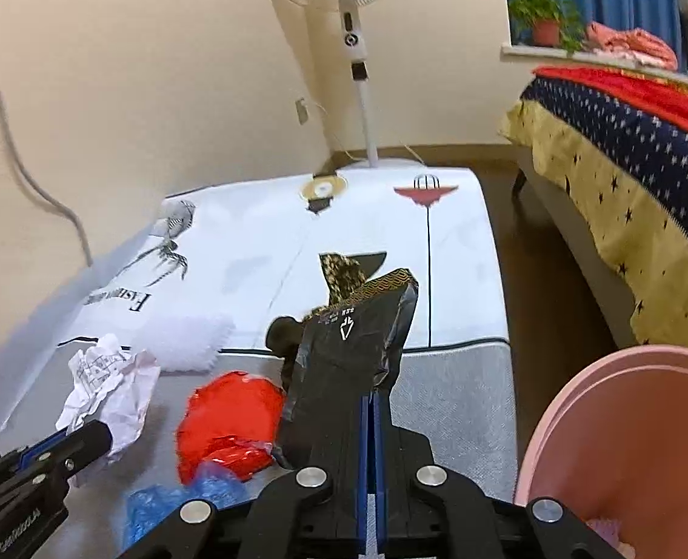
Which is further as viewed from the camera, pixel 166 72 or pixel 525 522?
pixel 166 72

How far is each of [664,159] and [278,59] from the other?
3.547ft

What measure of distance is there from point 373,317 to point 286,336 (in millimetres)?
99

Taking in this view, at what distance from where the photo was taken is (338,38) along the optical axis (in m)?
1.247

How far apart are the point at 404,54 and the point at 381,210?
45.58 inches

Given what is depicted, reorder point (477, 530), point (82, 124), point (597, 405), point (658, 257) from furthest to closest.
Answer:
point (82, 124), point (658, 257), point (597, 405), point (477, 530)

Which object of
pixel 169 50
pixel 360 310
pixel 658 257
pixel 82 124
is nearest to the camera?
pixel 360 310

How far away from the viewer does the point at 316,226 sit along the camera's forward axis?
421 millimetres

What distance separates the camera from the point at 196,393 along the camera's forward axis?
0.230 meters

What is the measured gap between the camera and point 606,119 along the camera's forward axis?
425 millimetres

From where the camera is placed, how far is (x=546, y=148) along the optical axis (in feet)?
2.220

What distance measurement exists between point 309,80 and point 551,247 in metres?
1.042

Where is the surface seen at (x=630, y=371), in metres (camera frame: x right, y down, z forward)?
(0.204, 0.061, 0.202)

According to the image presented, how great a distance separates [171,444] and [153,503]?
0.061 meters

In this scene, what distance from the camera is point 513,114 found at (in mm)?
932

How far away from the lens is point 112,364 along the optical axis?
192mm

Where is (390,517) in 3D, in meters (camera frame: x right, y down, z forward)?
(0.009, 0.048, 0.064)

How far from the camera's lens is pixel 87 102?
15.11 inches

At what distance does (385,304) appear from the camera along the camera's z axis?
145 mm

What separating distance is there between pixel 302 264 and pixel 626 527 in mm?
474

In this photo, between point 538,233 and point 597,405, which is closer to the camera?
point 597,405

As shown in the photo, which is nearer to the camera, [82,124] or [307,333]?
[307,333]

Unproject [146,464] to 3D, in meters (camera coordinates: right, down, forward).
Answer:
(-0.136, 0.120, 0.204)
